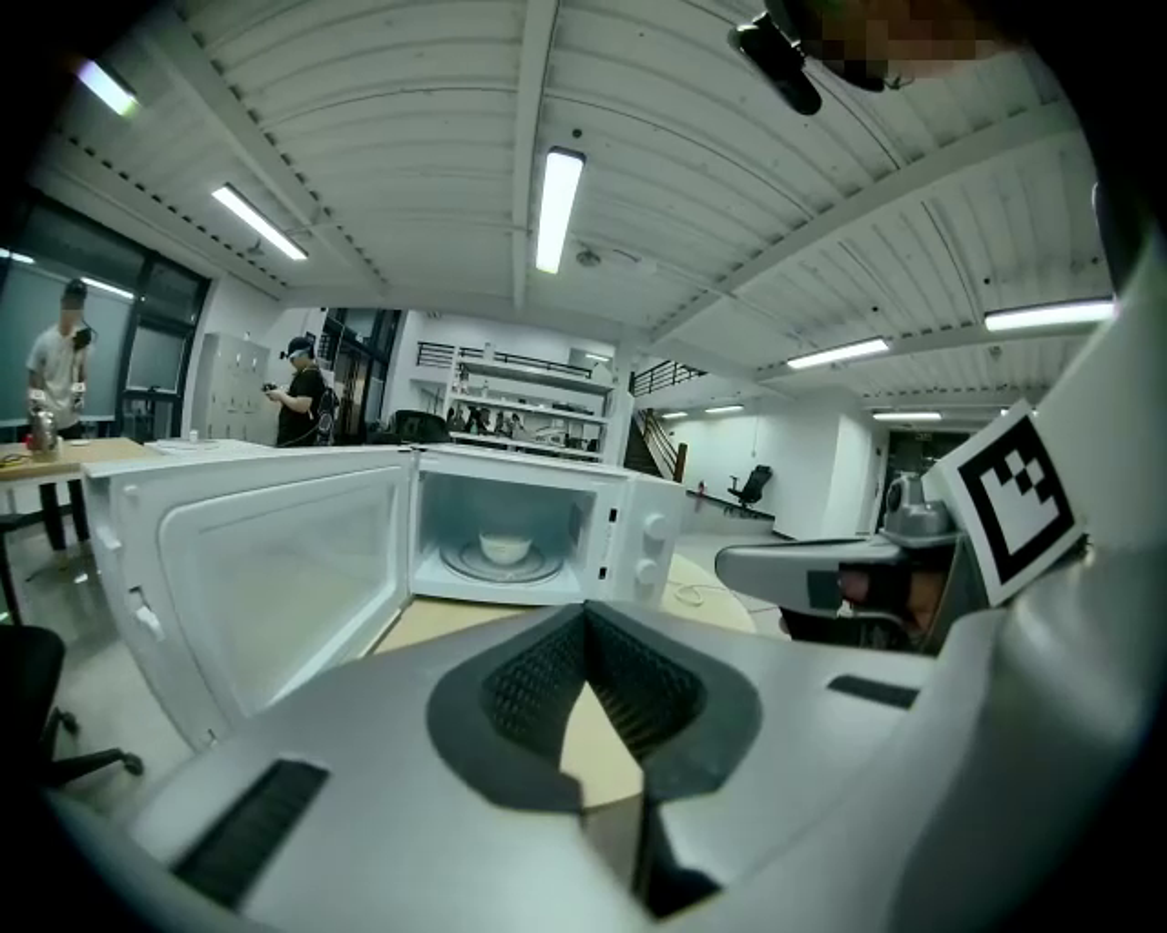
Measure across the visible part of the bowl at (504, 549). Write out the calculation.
True span ~ 8.5 cm
Edge pixels: (482, 550), (527, 550)
Span in pixels = 527 - 482 = 45 px
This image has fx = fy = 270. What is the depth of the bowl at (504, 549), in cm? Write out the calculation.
Depth = focal length * true span / span in pixels = 270 * 8.5 / 45 = 51.0 cm
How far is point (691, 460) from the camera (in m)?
5.917
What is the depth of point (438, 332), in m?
4.675
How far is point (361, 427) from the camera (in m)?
4.343
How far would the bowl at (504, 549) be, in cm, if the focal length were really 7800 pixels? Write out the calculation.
Depth = focal length * true span / span in pixels = 7800 * 8.5 / 45 = 1473.3 cm
